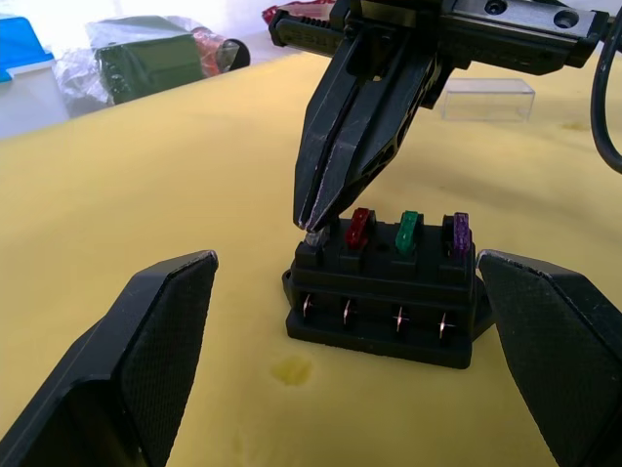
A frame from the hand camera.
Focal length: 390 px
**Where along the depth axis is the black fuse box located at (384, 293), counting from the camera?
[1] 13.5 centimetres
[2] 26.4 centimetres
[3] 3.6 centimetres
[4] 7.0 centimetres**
1

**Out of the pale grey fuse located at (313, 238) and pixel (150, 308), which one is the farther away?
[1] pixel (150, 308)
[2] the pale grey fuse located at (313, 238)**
2

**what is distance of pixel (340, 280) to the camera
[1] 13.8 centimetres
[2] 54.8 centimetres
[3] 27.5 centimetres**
1

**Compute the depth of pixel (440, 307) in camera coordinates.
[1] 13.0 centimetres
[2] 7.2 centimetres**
1

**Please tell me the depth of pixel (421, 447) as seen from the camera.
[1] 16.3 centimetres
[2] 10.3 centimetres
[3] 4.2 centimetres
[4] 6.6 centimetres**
2

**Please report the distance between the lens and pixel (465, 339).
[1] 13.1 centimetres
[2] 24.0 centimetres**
1

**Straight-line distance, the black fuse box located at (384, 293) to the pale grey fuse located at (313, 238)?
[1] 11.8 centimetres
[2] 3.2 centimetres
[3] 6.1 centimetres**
2

